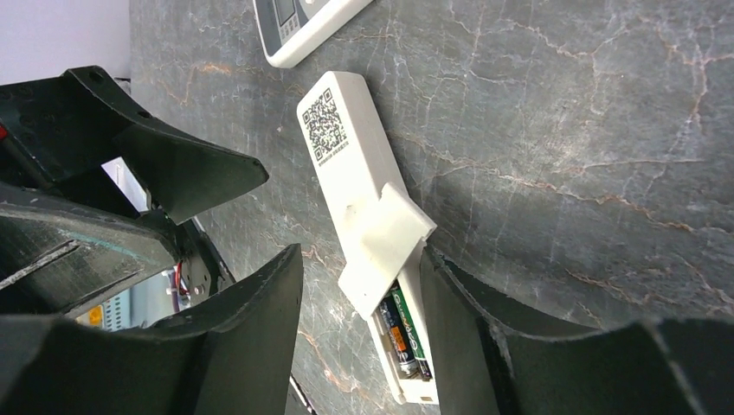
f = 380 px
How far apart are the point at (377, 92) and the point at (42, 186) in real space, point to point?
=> 6.8 in
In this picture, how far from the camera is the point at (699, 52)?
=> 3.6 in
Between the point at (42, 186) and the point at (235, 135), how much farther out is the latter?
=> 4.1 in
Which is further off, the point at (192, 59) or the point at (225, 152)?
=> The point at (192, 59)
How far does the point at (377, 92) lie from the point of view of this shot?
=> 6.8 in
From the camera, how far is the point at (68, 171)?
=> 7.3 in
